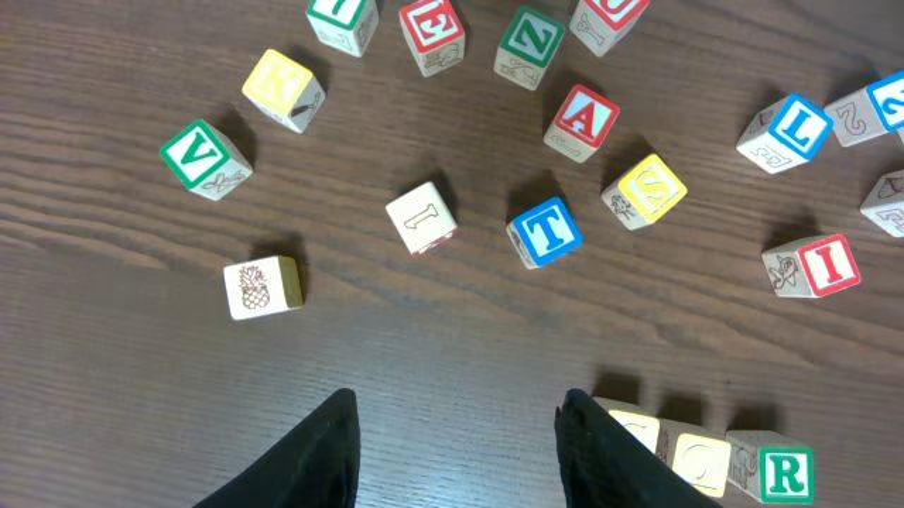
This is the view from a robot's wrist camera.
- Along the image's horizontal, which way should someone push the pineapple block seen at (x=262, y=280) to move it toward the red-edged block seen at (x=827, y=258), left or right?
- Right.
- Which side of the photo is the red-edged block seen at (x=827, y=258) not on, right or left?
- Left.
